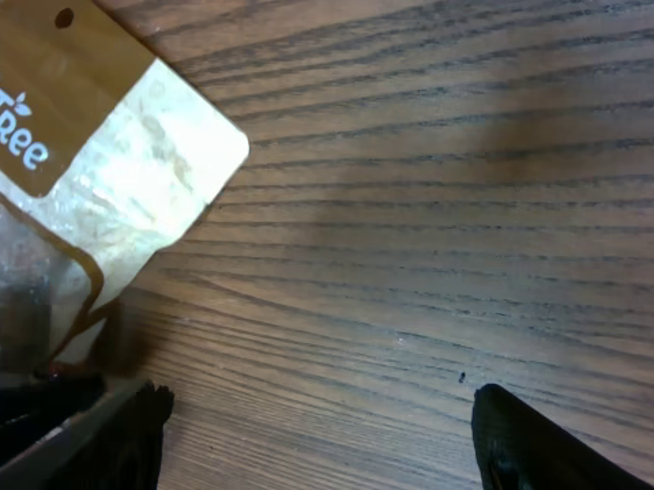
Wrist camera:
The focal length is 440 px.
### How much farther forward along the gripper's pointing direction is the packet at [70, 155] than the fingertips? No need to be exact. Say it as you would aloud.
Ninety-three millimetres.

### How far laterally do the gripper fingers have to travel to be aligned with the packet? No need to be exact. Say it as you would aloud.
Left: ninety-nine millimetres.

